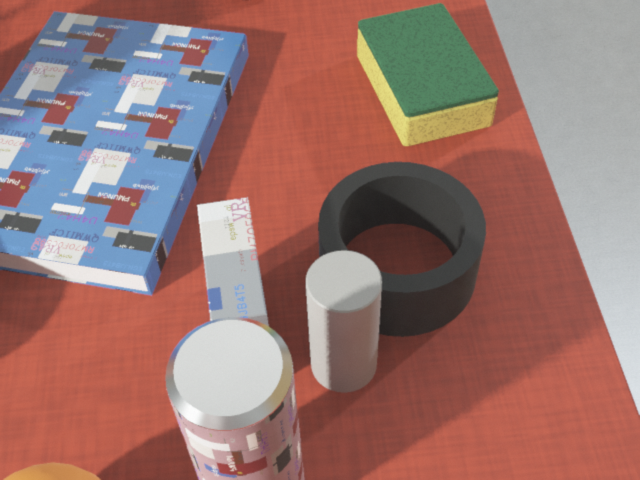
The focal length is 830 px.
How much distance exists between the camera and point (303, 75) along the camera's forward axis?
65.1cm

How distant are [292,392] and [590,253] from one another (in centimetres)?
143.2

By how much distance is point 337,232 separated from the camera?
49.4cm

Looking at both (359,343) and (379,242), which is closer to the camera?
(359,343)

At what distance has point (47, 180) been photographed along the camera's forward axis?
561 millimetres

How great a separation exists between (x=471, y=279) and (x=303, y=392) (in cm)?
11.9

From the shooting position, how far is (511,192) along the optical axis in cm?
57.3

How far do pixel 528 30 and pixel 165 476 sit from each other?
1.876 m

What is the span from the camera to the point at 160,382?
0.489 m

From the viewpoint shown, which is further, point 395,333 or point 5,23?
point 5,23

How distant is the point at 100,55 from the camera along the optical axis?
639mm

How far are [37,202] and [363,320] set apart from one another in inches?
9.91

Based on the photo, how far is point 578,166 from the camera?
181.4 cm

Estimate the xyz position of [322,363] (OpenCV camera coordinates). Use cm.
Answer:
(0.1, 6.9, 46.3)

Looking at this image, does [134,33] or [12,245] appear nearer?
[12,245]

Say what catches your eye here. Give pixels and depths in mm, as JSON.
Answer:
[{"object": "sponge", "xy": [426, 74], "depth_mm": 596}]

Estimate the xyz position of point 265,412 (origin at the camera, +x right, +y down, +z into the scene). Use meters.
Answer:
(-0.022, 0.069, 0.333)

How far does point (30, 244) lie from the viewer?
52.7 centimetres
